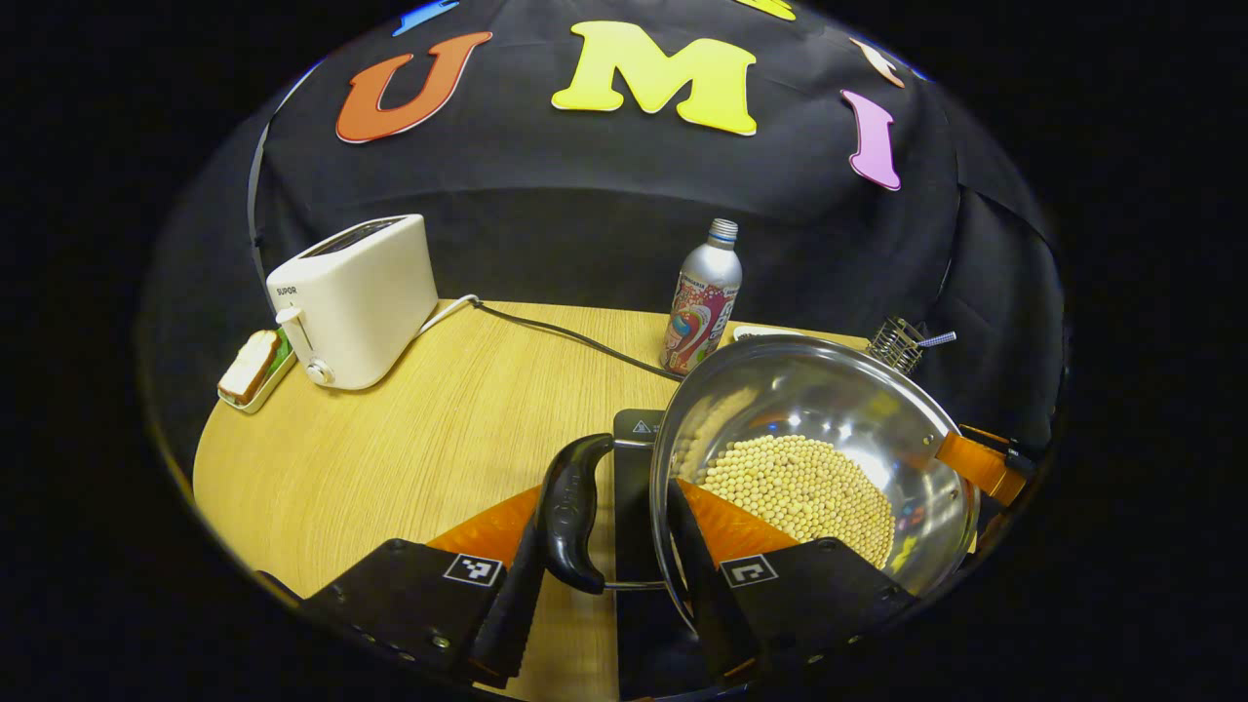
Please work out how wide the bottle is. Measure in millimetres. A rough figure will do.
about 59 mm

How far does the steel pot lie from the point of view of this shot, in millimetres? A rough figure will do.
about 236 mm

